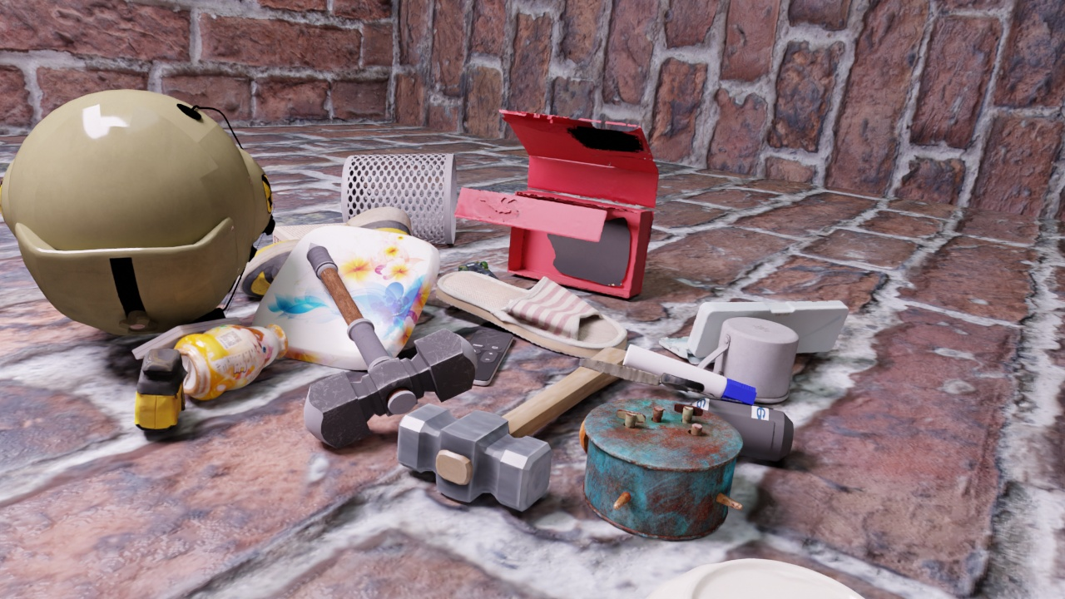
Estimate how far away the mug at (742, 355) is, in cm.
81.4
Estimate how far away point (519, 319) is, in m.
0.915
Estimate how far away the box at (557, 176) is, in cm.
109.0
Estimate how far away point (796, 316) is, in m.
0.875
